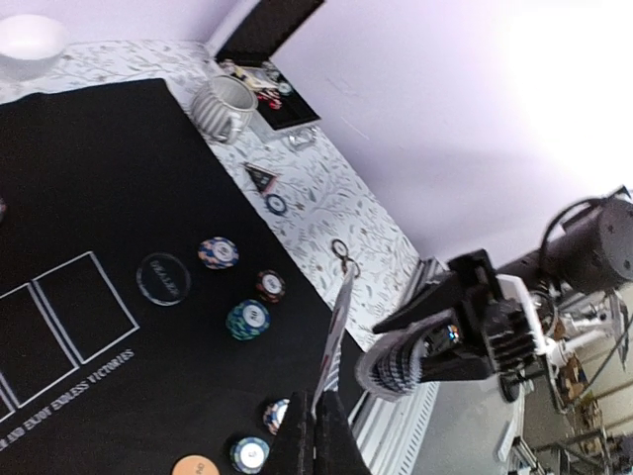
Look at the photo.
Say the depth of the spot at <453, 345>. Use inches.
around 9 in
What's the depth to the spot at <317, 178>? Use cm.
around 66 cm
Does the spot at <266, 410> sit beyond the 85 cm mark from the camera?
no
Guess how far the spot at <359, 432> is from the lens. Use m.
around 0.40 m
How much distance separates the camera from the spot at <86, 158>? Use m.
around 0.34 m
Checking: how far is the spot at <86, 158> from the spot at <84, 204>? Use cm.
around 7 cm
